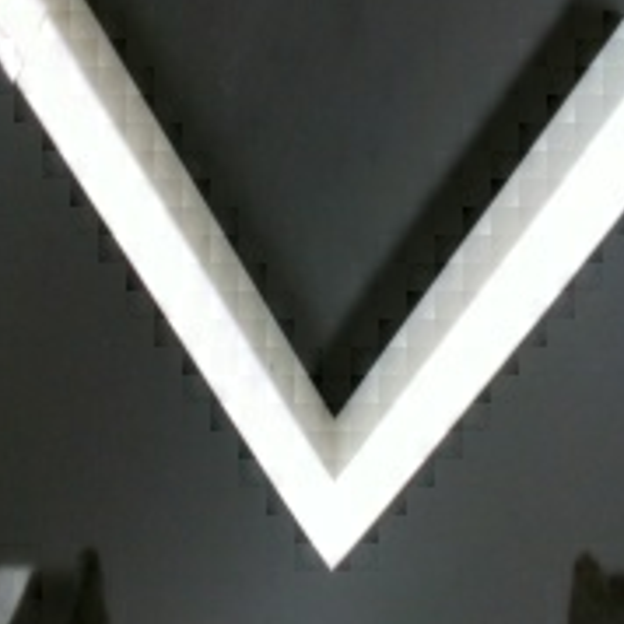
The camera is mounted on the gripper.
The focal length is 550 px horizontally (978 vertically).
- Could you figure out which of the point at [338, 159] and the point at [404, 499] is farther away?
= point at [404, 499]
- Find the distance between the point at [43, 243] and the camera. Give it in metres.
= 0.237
- I need to know which is nearer the camera, the point at [99, 54] or the point at [334, 338].
= point at [99, 54]
- What's the spatial distance between the point at [43, 243] and the point at [404, 499]? Give it in metres.
= 0.176
- From this vantage point, how far off is the point at [236, 471]? Give it in metres.
= 0.263
- how far is it the point at [338, 159] to the point at [622, 327]
Give it in metres.
= 0.129
- How far does the point at [622, 327] lie from the point of view of this shot? Give it in metres.
= 0.241
